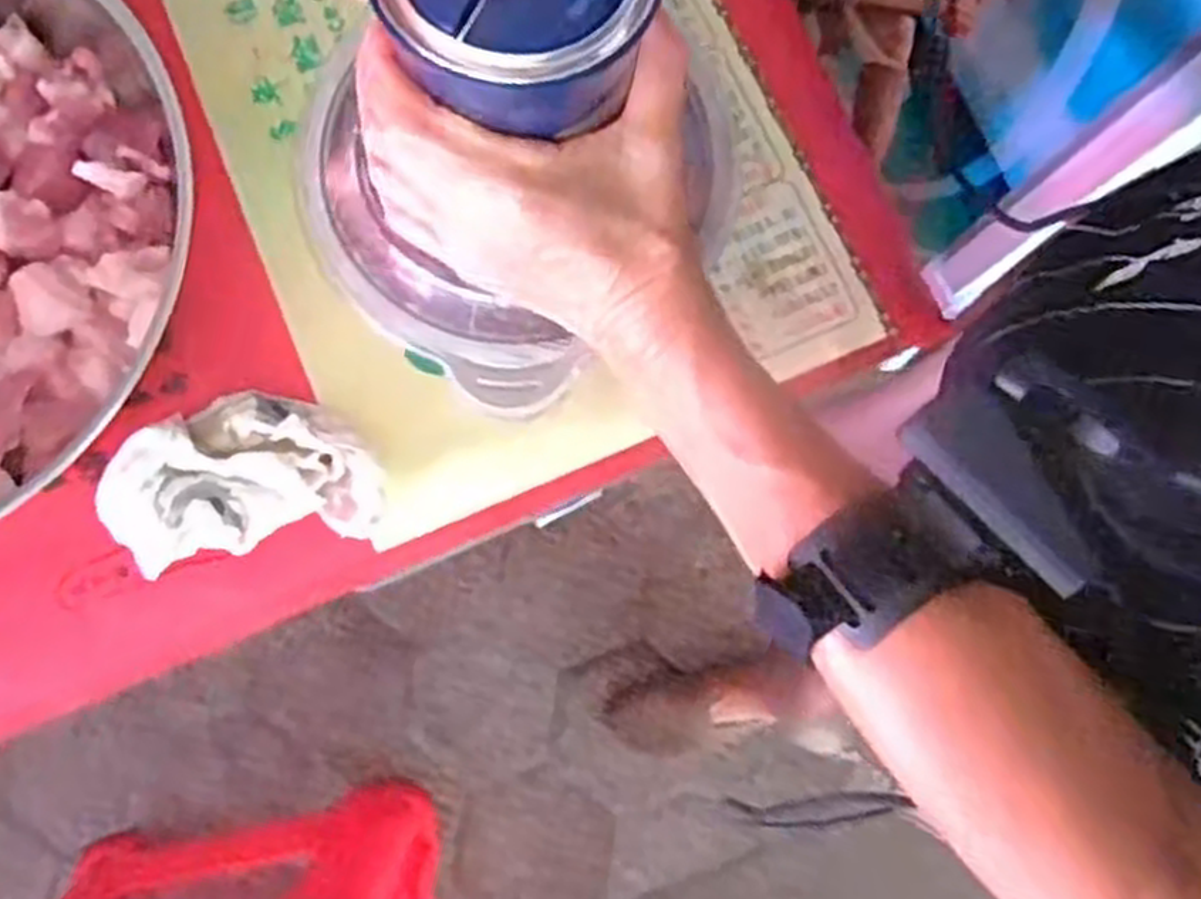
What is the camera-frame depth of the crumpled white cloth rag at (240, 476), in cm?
49.2
